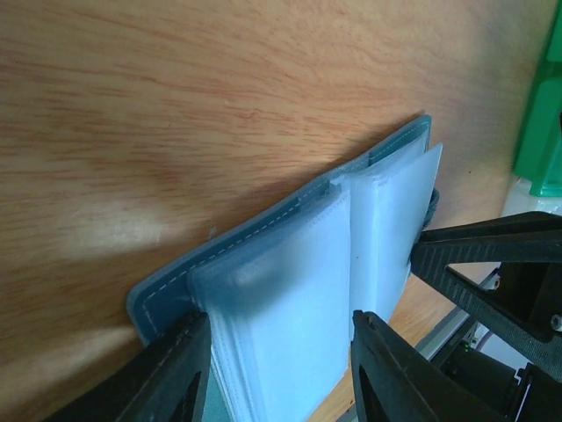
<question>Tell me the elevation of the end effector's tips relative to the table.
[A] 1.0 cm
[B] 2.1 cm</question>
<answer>B</answer>
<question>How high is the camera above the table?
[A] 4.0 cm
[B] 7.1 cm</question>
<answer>B</answer>
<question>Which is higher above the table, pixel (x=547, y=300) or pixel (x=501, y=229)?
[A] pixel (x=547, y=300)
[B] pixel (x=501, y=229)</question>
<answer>A</answer>
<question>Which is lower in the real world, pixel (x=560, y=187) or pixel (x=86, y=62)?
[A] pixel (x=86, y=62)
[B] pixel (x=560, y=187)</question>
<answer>A</answer>
